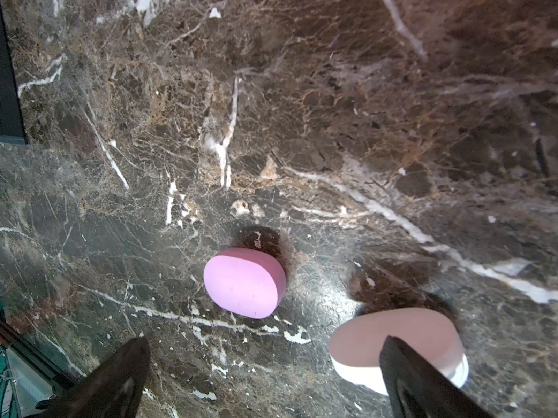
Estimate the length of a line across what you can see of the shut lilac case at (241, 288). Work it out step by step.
True size ≈ 4.4 cm
Opposite edges: (234, 313), (254, 249)
Size in the image = √((254 − 234)² + (313 − 249)²) = 67 px
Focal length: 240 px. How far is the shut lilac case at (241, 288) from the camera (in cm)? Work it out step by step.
Distance = focal length × true size ÷ size in the image = 240 × 4.4 ÷ 67 = 15.8 cm
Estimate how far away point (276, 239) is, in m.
0.170
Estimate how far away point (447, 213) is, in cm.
12.4
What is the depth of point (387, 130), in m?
0.128
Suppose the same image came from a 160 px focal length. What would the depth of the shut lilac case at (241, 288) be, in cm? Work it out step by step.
Distance = focal length × true size ÷ size in the image = 160 × 4.4 ÷ 67 = 10.5 cm
